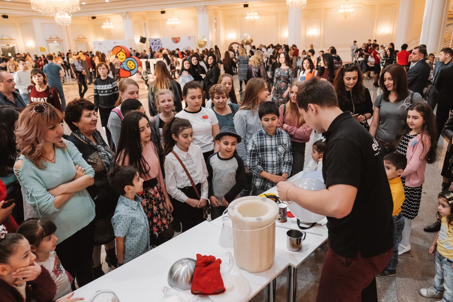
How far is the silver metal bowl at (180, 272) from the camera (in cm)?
150.9
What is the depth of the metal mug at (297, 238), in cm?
180.1
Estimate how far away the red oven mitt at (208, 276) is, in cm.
148.6
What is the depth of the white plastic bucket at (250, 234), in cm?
155.5
